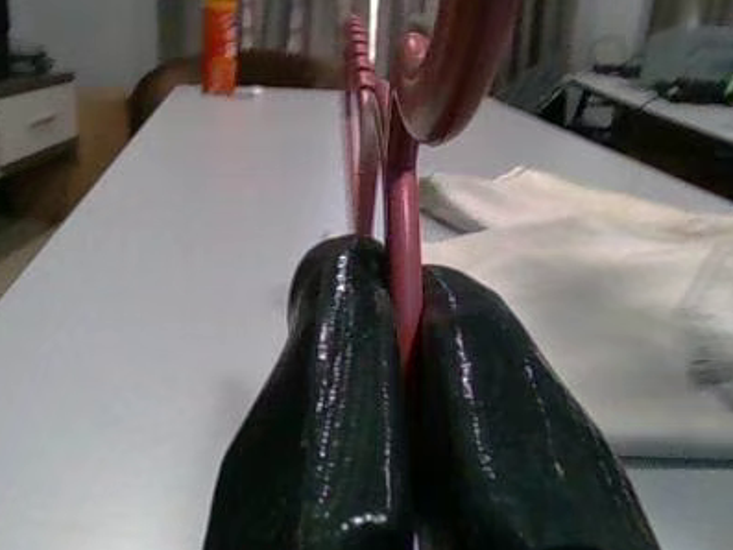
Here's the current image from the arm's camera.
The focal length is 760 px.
How far into the scene is the spot at x=578, y=434, counting from the camera? No need to be exact.
7 centimetres.
What's the range from the camera to the orange bottle @ x=222, y=37? No need to be exact.
Maybe 138 centimetres.
What's the difference between how far the spot at x=72, y=263 is and how far the spot at x=543, y=362 is from the camera? No need to be exact.
Around 42 centimetres deeper.
